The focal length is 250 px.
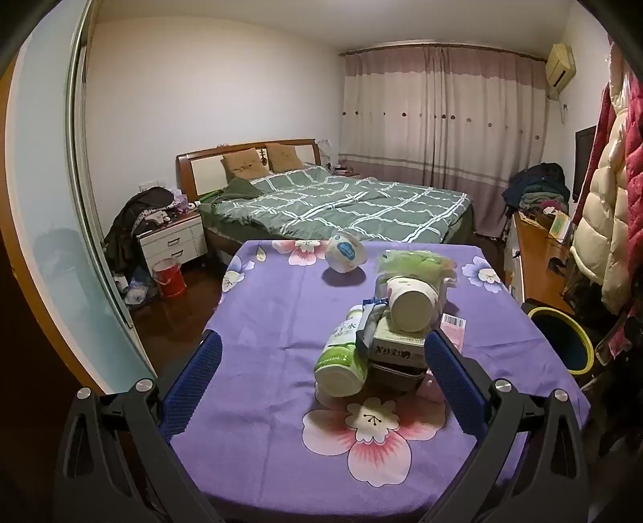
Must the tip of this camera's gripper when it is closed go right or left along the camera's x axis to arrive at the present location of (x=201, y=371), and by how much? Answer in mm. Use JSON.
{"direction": "left", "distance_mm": 47}

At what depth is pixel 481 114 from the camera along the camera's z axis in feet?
6.81

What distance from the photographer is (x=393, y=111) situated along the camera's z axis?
2788 mm

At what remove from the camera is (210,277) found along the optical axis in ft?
6.32

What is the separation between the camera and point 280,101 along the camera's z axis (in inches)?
98.17

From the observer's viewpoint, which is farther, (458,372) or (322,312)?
(322,312)

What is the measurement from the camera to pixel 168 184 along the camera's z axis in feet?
6.25

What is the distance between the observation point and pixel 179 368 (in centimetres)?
7.4

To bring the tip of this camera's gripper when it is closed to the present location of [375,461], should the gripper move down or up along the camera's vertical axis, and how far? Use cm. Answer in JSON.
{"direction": "down", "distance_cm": 16.7}

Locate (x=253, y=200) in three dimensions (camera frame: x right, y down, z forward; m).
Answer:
(-0.514, -0.511, 1.859)

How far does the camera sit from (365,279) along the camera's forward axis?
50.5 cm

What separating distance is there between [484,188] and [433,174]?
704 millimetres

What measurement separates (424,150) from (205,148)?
262.0cm

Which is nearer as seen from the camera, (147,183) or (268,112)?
(147,183)

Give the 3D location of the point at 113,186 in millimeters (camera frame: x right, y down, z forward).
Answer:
(-1776, -684, 1493)

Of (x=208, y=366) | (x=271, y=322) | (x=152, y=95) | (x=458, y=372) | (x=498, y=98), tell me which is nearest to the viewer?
(x=458, y=372)

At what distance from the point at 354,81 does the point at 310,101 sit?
0.84 m

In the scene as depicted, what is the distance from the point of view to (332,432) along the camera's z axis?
225mm

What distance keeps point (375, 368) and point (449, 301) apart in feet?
0.82

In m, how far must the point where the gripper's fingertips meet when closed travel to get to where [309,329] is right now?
0.26

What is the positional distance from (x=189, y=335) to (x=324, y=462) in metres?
1.43

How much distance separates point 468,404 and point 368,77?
3.90 meters

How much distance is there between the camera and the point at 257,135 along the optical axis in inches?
96.55

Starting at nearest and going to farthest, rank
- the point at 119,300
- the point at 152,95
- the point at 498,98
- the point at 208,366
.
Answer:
the point at 208,366 → the point at 119,300 → the point at 152,95 → the point at 498,98

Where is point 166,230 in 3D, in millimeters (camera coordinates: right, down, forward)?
(-1199, -272, 1661)

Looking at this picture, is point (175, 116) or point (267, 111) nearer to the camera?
point (175, 116)

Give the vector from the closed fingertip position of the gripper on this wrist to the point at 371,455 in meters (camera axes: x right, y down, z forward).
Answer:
(0.056, 0.163, 0.067)
